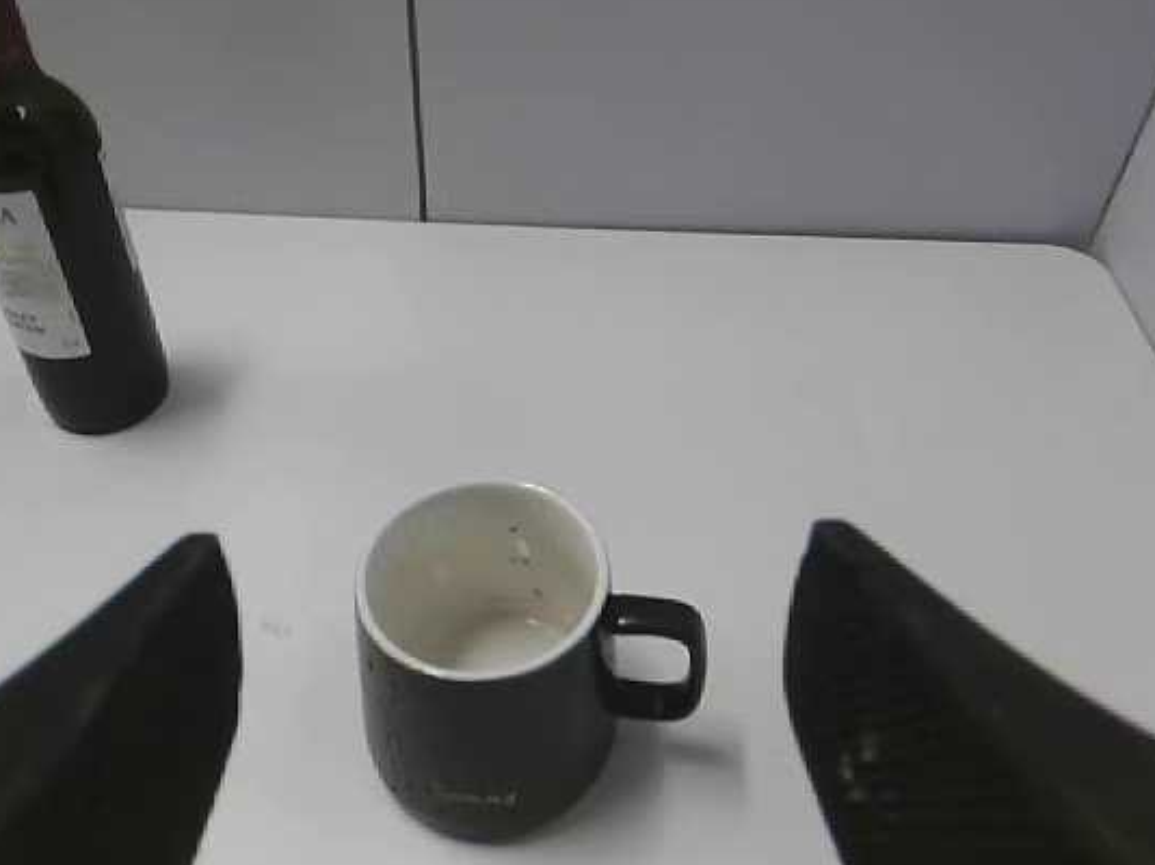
The true width of the mug is 9.8 cm.
The z-distance from the camera to the mug is 39.3 cm.
